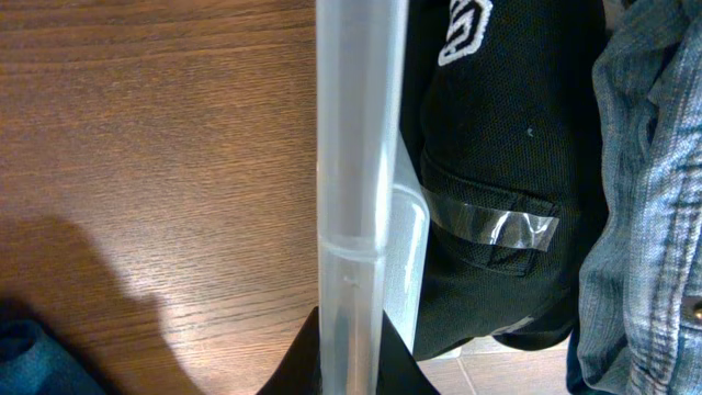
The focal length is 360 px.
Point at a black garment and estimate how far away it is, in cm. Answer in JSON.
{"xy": [508, 158], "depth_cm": 12.9}
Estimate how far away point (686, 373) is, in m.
0.114
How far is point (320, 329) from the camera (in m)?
0.078
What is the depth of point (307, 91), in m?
0.173
